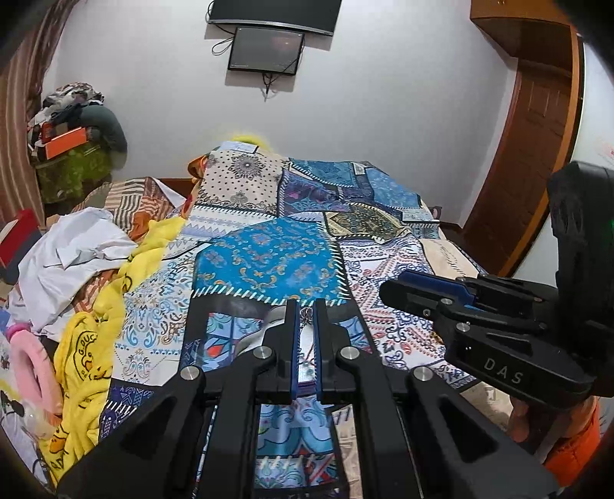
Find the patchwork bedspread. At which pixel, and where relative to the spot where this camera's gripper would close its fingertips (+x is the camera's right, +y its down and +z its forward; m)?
(268, 261), offset (-0.060, -0.014, 0.224)

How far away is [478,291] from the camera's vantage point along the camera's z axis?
0.13m

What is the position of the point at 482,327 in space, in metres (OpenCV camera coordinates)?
(0.080, 0.036, 0.082)

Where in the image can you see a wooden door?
(537, 134)

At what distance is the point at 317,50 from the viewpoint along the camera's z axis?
1.05 meters

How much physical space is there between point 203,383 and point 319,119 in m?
1.54

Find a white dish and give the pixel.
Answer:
(268,323)

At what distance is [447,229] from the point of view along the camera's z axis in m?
2.09

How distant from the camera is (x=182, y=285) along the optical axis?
0.924 feet

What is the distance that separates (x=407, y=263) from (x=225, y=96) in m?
1.38

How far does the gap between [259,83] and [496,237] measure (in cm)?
209.8

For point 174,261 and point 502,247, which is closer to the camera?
point 174,261

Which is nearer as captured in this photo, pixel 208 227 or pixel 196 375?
pixel 196 375

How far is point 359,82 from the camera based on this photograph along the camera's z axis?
1.21m

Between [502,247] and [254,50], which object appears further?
[502,247]

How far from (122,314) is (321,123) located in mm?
1459

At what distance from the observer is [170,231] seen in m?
0.48

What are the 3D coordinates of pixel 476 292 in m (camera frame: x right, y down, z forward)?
(0.114, 0.030, 0.128)

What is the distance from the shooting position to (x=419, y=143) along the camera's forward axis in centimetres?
152.3

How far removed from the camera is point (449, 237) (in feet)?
6.51
